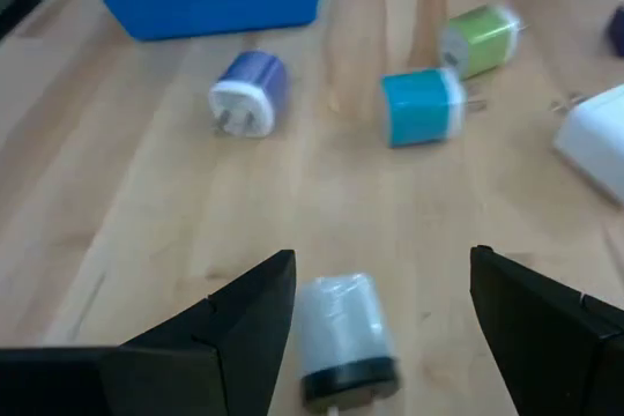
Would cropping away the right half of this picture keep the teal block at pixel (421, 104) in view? no
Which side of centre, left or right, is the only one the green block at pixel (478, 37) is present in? right
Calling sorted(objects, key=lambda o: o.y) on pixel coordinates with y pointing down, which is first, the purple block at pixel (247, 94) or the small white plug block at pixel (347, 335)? the purple block
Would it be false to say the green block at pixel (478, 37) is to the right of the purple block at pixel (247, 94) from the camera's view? no
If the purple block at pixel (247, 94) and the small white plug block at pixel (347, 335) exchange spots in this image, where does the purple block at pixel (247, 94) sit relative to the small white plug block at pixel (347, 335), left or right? right
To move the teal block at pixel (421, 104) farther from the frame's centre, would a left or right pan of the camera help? left
